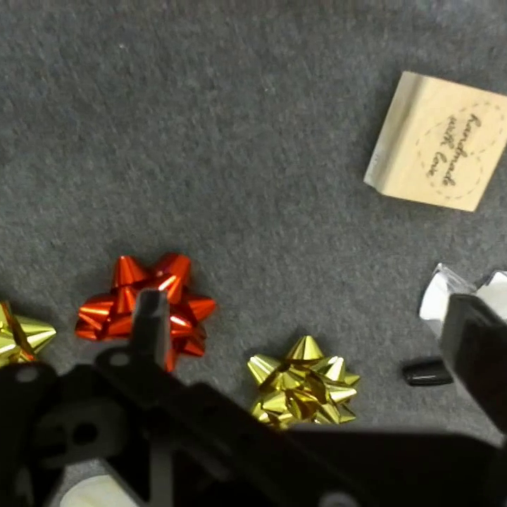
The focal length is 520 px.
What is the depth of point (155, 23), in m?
0.204
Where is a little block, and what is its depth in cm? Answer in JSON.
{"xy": [454, 144], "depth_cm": 22.3}
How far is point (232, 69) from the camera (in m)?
0.216
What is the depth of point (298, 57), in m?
0.218
